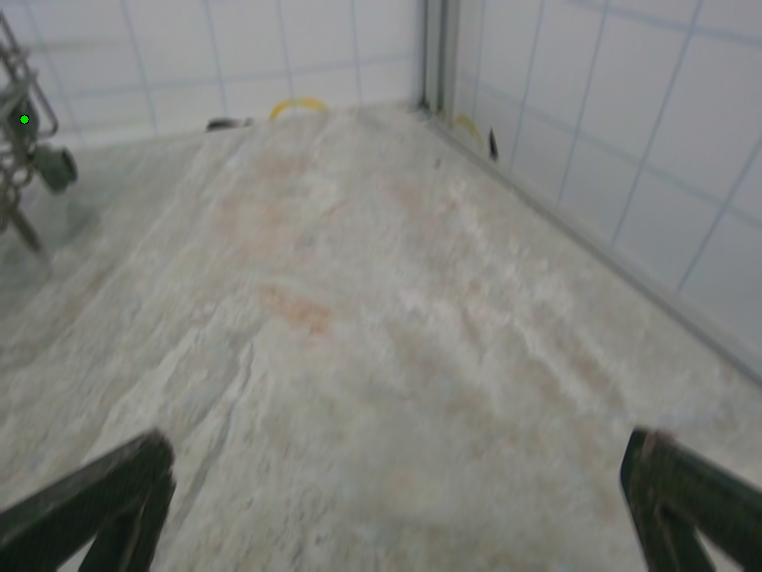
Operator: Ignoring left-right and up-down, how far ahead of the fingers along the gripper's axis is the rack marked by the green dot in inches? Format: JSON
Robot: {"result_in": 9.4}
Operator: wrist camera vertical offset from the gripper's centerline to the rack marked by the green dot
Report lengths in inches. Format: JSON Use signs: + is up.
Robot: {"up_in": 1.6}
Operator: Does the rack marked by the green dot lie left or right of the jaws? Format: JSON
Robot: {"result": "left"}
